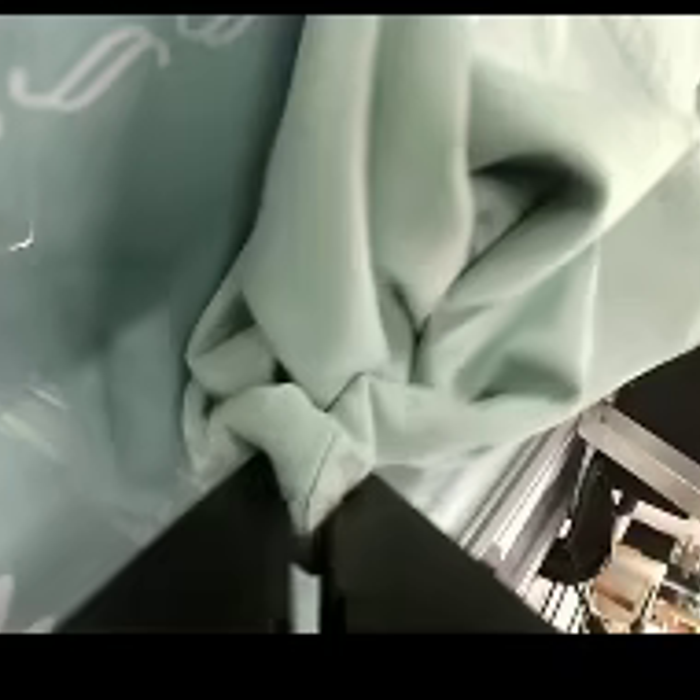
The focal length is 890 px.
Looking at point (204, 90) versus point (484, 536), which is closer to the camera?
point (204, 90)

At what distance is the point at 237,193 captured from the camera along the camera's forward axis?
0.18m

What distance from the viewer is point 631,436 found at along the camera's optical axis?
0.55 metres

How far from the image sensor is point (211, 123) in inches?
6.52

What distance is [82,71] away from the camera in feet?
0.44

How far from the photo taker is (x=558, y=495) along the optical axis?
0.61 meters

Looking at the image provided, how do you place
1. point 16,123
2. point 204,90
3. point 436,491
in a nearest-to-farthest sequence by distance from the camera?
point 16,123, point 204,90, point 436,491

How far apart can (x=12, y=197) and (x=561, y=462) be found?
496mm

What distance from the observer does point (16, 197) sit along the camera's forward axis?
0.13 m

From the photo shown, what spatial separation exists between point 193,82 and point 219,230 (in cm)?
3.2

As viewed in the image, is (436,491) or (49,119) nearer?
(49,119)

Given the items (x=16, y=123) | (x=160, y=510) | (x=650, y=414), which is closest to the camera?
(x=16, y=123)

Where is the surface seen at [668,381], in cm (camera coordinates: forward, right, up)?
(59.4, 21.1, -2.1)

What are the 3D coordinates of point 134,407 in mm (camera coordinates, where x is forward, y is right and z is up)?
(176, -43, -11)

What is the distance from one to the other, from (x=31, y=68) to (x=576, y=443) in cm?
51.7

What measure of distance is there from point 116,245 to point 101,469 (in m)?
0.05

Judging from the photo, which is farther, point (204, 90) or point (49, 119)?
point (204, 90)

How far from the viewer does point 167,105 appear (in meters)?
0.15

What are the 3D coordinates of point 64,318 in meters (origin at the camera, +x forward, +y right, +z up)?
(0.151, -0.049, 0.005)

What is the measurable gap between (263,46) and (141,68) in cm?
3.3

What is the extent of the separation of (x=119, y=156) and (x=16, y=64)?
27mm

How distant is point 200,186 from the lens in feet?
0.56

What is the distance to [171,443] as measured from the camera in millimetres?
192
